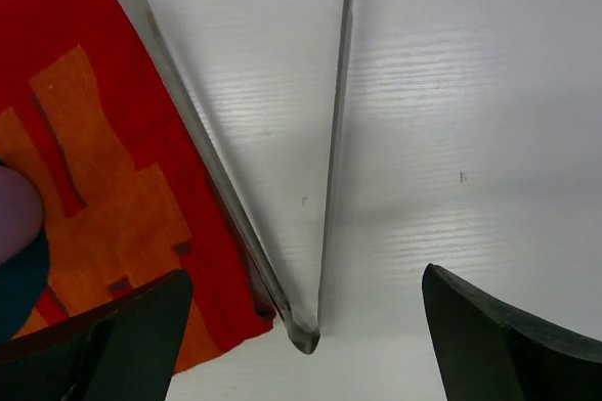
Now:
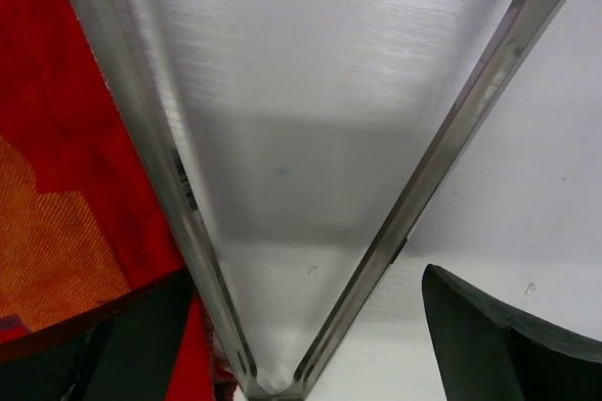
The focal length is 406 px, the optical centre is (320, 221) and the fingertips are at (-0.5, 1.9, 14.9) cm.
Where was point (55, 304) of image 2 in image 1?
[147, 257]
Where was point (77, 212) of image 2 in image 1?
[156, 178]
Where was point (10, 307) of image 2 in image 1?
[121, 267]
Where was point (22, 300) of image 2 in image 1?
[128, 257]
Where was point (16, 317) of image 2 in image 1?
[125, 277]
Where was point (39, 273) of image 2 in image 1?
[138, 229]
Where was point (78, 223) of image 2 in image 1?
[157, 185]
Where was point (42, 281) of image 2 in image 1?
[139, 237]
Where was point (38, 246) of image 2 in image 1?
[137, 209]
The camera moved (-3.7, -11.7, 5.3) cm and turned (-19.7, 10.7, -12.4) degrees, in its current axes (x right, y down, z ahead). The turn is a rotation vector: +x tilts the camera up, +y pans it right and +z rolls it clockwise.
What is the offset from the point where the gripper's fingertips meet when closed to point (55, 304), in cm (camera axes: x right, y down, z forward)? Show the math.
In image 1: (147, 257)
Lens distortion: small
Corrected for the turn = (147, 257) rotated by (19.7, -10.7, 12.4) degrees = (49, 57)
Shift in y = 57 − 304 = -247 px
Pixels from centre = 57 − 221 = -164 px
Depth = (focal length × move down − pixels from centre × move ahead) ÷ shift = (406 × (-11.7) − (-164) × 5.3) ÷ (-247) = (-4750.2 − (-869.2)) ÷ (-247) = -3881 ÷ (-247) = 15.7 cm
Right of the camera ≈ -10.4 cm
Down from the camera ≈ 3.2 cm
Offset = (right, down, depth) − fingertips = (-10.4, 3.2, 15.7) − (-0.5, 1.9, 14.9) = (-9.9, 1.3, 0.8) cm
Between the fingers? no
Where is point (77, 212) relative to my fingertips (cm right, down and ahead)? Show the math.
In image 1: (156, 178)
Lens distortion: small
Corrected for the turn = (156, 178) rotated by (19.7, -10.7, 12.4) degrees = (64, -42)
Shift in y = -42 − 212 = -254 px
Pixels from centre = -42 − 221 = -263 px
Depth = (focal length × move down − pixels from centre × move ahead) ÷ shift = (406 × (-11.7) − (-263) × 5.3) ÷ (-254) = (-4750.2 − (-1393.9)) ÷ (-254) = -3356.3 ÷ (-254) = 13.2 cm
Right of the camera = (x − centre x) × depth ÷ focal length = (77 − 320) × 13.2 ÷ 406 = -7.9 cm
Down from the camera = (y − centre y) × depth ÷ focal length = (212 − 221) × 13.2 ÷ 406 = -0.3 cm
Offset = (right, down, depth) − fingertips = (-7.9, -0.3, 13.2) − (-0.5, 1.9, 14.9) = (-7.4, -2.2, -1.7) cm
Between the fingers? no
